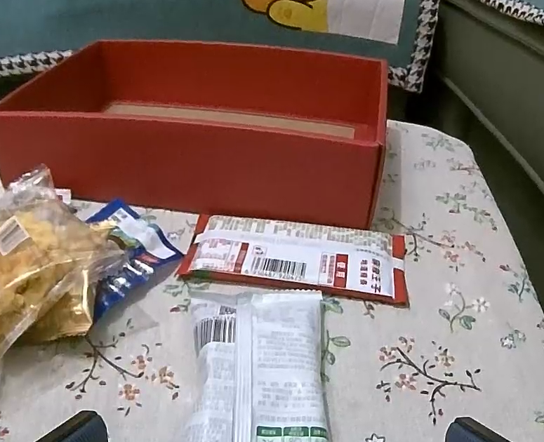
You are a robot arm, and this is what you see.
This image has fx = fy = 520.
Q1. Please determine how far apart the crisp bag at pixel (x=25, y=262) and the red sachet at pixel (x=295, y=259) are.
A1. 15.2 centimeters.

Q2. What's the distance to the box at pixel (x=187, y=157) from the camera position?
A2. 33.3 centimeters.

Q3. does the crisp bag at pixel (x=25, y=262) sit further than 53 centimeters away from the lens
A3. No.

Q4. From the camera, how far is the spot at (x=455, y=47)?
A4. 62.6 centimeters.

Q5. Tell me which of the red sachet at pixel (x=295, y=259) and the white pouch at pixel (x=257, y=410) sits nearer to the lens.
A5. The white pouch.

